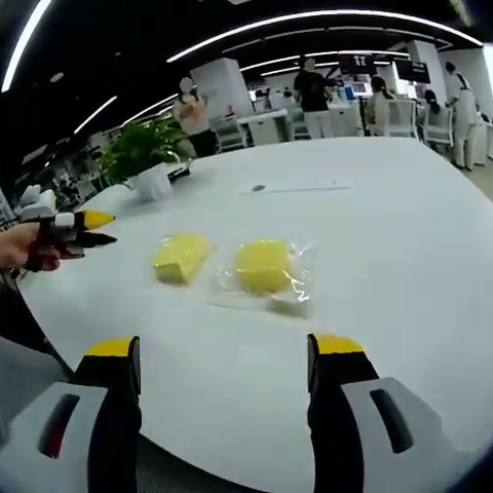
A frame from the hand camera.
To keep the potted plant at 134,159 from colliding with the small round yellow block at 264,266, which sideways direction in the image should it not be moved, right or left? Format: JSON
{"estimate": "right"}

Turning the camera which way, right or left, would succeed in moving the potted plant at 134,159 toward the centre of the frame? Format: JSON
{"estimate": "left"}

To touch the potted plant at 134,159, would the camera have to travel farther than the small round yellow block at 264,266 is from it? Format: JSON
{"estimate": "yes"}

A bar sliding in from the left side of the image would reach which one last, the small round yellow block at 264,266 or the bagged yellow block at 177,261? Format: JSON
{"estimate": "the small round yellow block"}

